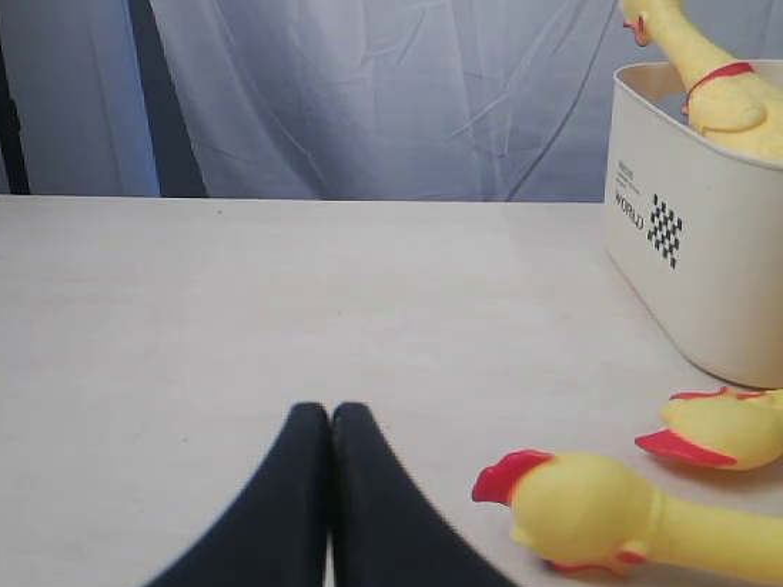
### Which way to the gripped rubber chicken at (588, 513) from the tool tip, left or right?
That's right.

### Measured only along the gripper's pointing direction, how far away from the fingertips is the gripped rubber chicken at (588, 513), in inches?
5.5 in more.

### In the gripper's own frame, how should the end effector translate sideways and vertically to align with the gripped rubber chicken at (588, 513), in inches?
Move 4.2 in right and 5.1 in down.

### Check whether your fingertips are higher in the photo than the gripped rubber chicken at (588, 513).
Yes.

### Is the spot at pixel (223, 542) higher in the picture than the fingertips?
No.

